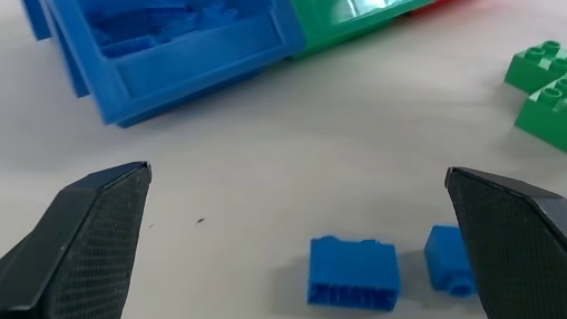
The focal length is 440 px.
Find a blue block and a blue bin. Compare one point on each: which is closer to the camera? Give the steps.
Blue block: pixel (351, 273), depth ≈ 15.2 cm
Blue bin: pixel (160, 0), depth ≈ 33.2 cm
Comparison: 15.2 < 33.2
Closer to the camera: blue block
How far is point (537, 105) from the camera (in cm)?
22.8
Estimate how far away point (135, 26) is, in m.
0.314
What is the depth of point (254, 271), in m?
0.171
